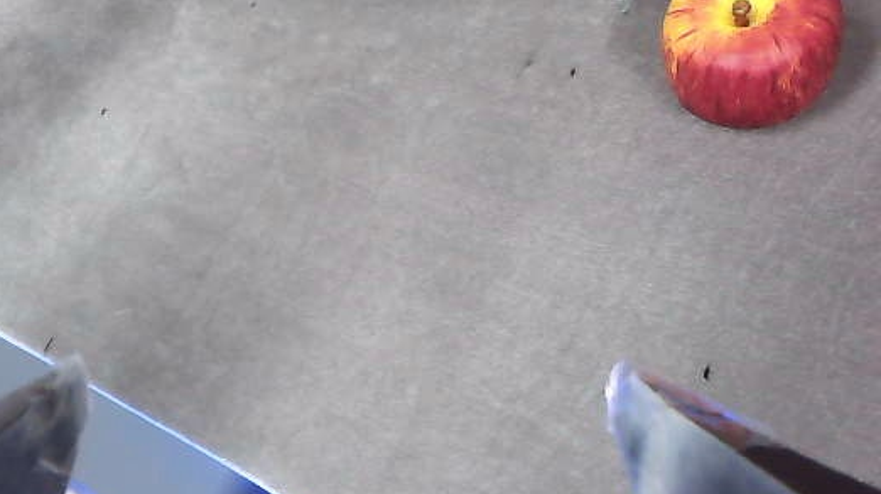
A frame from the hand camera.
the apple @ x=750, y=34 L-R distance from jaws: Right by 15.9 cm.
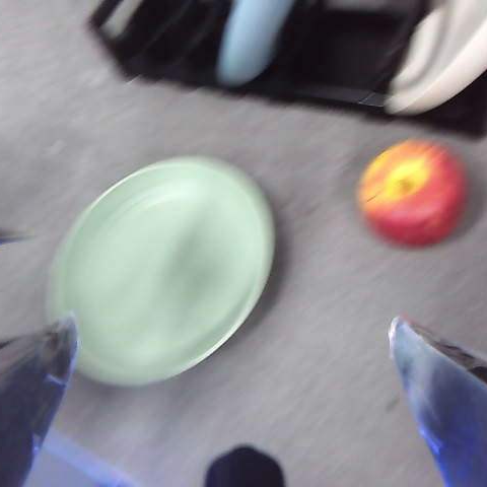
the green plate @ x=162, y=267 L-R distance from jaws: Left by 6.8 cm.
